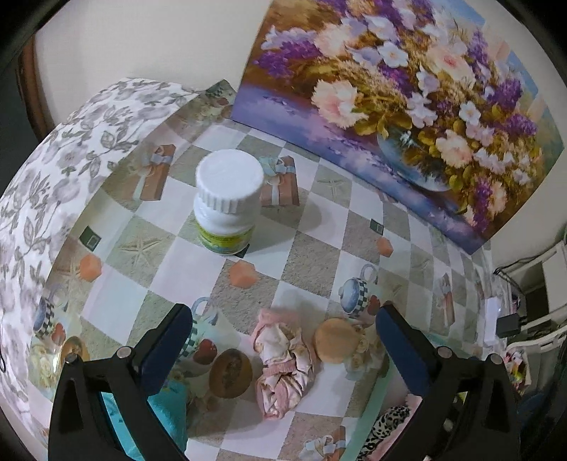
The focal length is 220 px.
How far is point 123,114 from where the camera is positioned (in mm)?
268

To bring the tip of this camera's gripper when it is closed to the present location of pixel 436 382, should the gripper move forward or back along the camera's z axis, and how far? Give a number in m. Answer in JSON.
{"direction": "back", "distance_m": 0.084}

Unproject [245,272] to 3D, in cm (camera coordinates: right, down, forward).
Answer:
(-3.9, 3.1, 22.7)

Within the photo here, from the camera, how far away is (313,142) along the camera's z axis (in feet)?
1.043

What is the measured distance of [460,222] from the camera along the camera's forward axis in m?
0.332

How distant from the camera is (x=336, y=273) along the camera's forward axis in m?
0.255

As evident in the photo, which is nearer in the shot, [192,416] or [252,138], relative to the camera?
[192,416]

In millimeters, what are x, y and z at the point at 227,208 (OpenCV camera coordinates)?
(-38, -24, 147)

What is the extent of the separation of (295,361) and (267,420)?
0.245ft

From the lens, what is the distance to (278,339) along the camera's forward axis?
186 millimetres

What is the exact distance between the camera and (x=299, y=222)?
0.270 m

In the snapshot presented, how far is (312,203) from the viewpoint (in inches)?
11.33

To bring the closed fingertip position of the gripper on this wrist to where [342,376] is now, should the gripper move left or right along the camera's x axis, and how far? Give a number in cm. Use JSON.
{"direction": "right", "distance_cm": 6.7}

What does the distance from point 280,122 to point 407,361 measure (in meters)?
0.341

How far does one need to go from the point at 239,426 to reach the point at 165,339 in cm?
16.2

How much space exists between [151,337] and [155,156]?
0.836 feet

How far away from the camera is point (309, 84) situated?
0.825 feet

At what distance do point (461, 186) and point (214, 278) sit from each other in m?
0.423

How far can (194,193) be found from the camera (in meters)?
0.246

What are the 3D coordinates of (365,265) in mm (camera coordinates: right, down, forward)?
(110, 29, 271)

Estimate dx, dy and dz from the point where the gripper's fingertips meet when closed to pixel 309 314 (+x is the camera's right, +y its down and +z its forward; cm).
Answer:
(2.9, 4.2, 9.5)

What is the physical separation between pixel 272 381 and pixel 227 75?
0.487 meters

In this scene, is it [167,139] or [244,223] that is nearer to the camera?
[244,223]

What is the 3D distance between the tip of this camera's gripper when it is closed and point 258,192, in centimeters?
7.6

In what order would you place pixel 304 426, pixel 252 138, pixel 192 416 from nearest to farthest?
pixel 192 416 → pixel 304 426 → pixel 252 138

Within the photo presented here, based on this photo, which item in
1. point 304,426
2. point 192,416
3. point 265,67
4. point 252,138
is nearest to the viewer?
point 192,416

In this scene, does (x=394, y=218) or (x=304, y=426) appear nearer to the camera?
(x=304, y=426)
